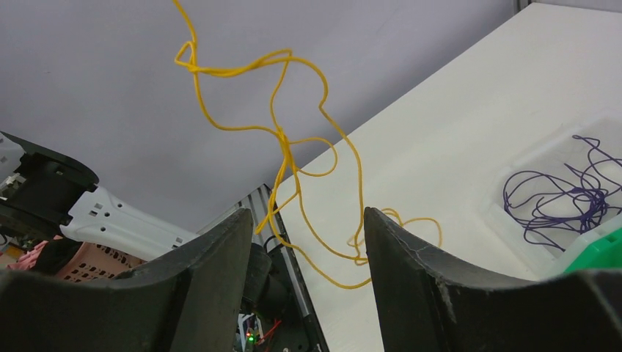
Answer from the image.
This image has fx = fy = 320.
distance camera to the spot at (593, 265) = 29.4 cm
d_depth(the spot at (126, 91), the spot at (452, 222)) = 11.6 cm
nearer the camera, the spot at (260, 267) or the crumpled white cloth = not visible
